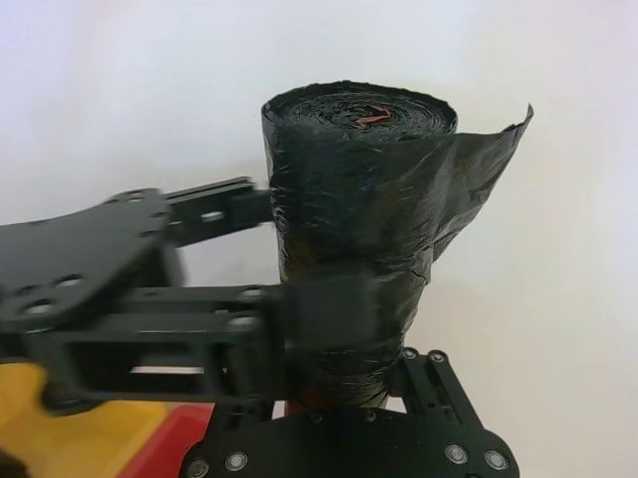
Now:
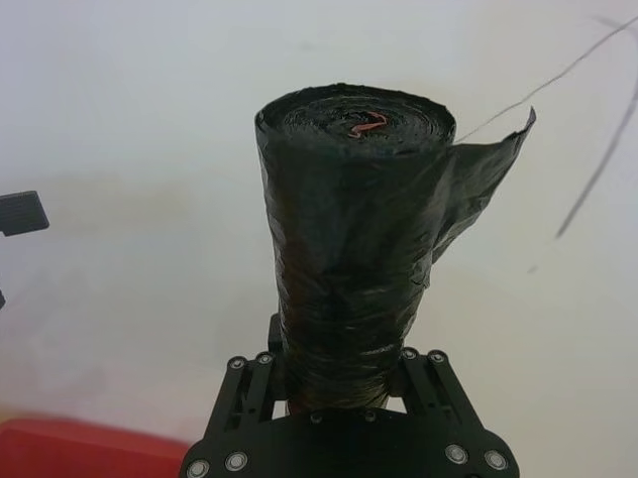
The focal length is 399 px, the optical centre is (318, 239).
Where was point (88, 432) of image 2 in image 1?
hidden
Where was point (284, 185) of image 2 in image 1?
on the gripper
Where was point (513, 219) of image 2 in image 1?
out of view
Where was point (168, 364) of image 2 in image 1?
hidden
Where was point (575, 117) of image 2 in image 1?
out of view
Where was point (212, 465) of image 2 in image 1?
on the gripper
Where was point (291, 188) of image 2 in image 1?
on the gripper
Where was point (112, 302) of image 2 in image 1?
hidden
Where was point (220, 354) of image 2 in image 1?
hidden
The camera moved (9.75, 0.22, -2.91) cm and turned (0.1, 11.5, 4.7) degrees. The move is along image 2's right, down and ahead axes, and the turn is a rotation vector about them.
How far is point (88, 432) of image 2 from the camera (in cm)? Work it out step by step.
Same point in image 1: hidden, so can't triangulate
Depth by eye: about 33.9 cm
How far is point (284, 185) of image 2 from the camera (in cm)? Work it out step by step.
Same point in image 1: it moves with the camera, so can't triangulate
Depth by eye: about 8.4 cm
